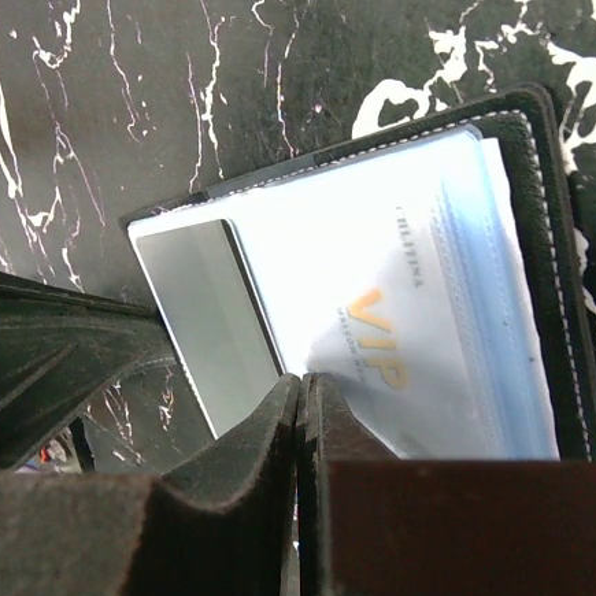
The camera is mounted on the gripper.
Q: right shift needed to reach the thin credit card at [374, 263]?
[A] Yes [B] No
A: A
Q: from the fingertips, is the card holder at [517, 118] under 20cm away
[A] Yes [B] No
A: A
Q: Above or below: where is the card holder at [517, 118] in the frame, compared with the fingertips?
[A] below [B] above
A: B
